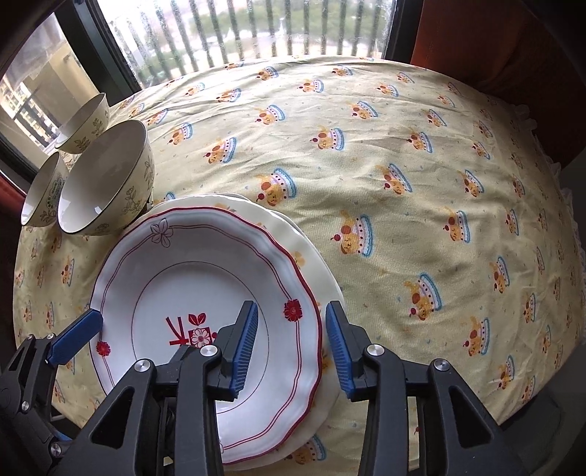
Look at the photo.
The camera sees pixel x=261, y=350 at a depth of 5.2 inches.
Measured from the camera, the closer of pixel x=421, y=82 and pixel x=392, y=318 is pixel x=392, y=318.
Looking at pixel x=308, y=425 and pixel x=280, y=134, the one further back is pixel x=280, y=134.
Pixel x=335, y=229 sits 7.3 inches from the camera.
